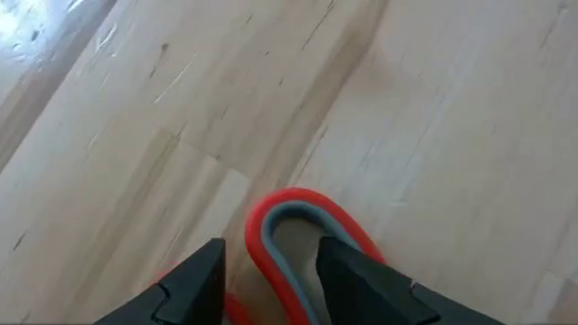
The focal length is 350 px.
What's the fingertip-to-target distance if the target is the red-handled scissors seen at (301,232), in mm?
Approximately 10 mm.
